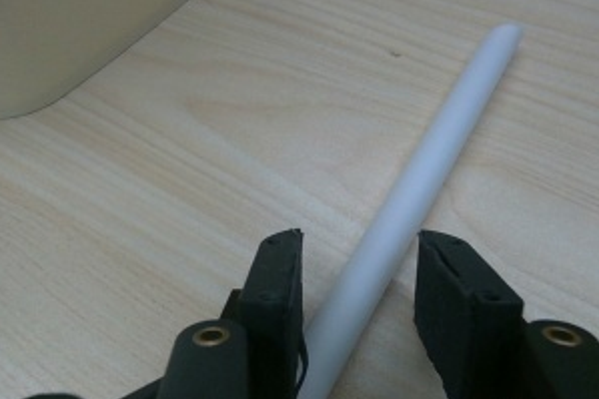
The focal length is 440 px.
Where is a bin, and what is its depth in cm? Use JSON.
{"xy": [9, 47], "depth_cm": 12.9}
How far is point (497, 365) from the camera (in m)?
0.070
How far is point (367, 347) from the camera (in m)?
0.107
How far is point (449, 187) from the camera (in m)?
0.130
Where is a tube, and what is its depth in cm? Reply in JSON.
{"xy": [429, 167], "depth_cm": 12.5}
